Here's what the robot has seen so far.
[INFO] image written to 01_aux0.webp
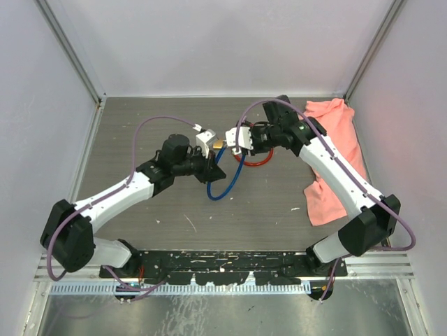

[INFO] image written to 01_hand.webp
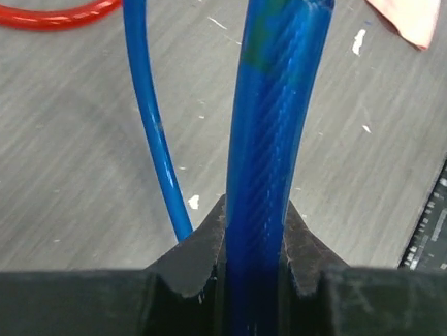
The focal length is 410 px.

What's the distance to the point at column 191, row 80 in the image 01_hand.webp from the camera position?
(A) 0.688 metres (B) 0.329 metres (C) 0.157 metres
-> B
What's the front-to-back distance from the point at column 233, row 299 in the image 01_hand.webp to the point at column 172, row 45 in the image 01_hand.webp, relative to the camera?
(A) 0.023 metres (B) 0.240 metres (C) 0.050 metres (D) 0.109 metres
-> B
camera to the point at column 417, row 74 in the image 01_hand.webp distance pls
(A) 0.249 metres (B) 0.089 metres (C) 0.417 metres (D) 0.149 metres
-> C
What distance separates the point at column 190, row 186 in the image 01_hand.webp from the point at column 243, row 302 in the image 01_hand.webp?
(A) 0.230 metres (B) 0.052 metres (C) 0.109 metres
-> A
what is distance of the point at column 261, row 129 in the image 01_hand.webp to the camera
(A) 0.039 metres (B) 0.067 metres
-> B
